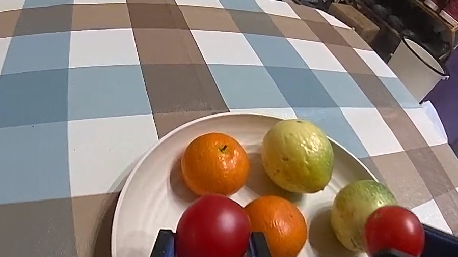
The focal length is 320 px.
### If you reflected this image in a mirror held along its side edge, would the reflection show the green fruit at column 297, row 153 to the left or right of the red tomato at column 213, row 229?
left

### Does the red tomato at column 213, row 229 miss out on being the less distant of it and the green fruit at column 297, row 153 from the lens?
no

### If a scanner bar swept this photo starting at its right side, which would it pass over later, the red tomato at column 213, row 229 or the green fruit at column 297, row 153?
the red tomato

